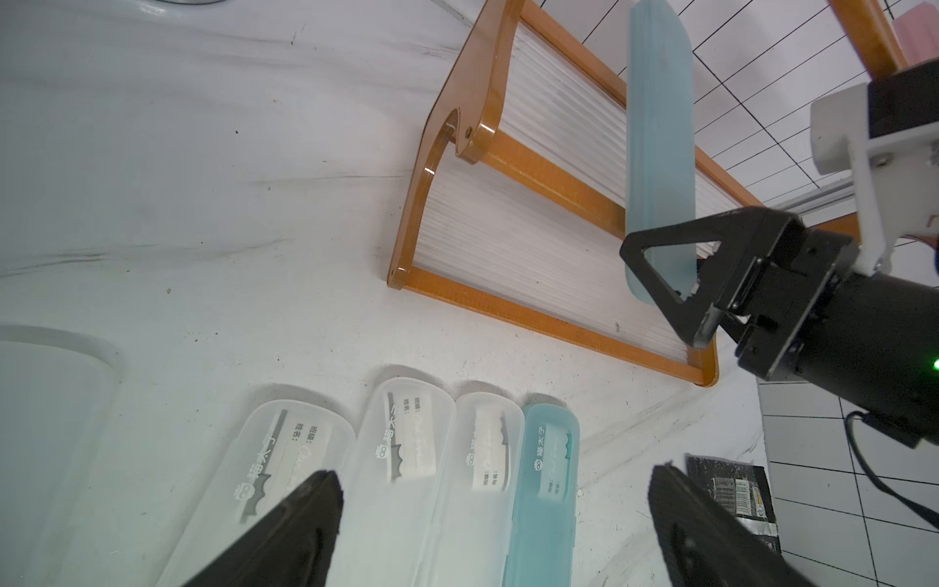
> In the gripper frame, where vertically is the teal case near (546, 490) compared with the gripper's line of pointing? Spell it out.
Twenty-three centimetres down.
> How far away from the fingertips is the white label near (487, 457)? Spell it out.
Twenty-four centimetres.
> For the next grasp on the teal case near (546, 490), shift left or shift right?
Right.
